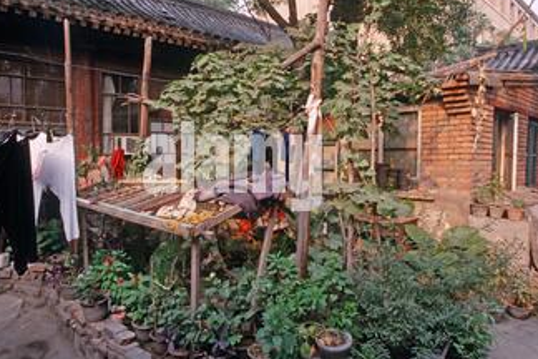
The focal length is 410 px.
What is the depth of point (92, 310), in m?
5.141
